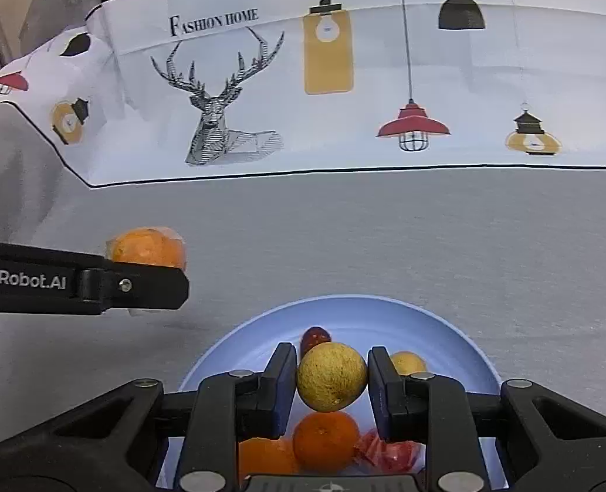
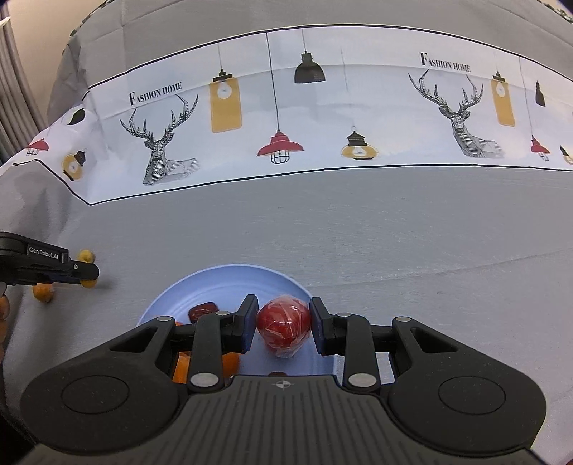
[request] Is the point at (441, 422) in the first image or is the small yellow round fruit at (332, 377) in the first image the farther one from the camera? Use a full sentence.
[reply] Comparing how far the point at (441, 422) in the first image and the small yellow round fruit at (332, 377) in the first image are from the camera, the farther is the small yellow round fruit at (332, 377) in the first image.
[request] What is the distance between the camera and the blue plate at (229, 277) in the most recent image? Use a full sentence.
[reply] The estimated depth of the blue plate at (229, 277) in the most recent image from the camera is 28.0 centimeters.
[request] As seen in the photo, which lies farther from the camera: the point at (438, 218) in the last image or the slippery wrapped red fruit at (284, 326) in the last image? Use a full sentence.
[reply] Comparing how far the point at (438, 218) in the last image and the slippery wrapped red fruit at (284, 326) in the last image are from the camera, the farther is the point at (438, 218) in the last image.
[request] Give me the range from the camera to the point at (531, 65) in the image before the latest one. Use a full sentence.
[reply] From the look of it, the point at (531, 65) in the image before the latest one is 44.7 centimeters from the camera.
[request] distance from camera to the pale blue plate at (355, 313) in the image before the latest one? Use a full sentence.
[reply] The pale blue plate at (355, 313) in the image before the latest one sits 29.4 centimeters from the camera.
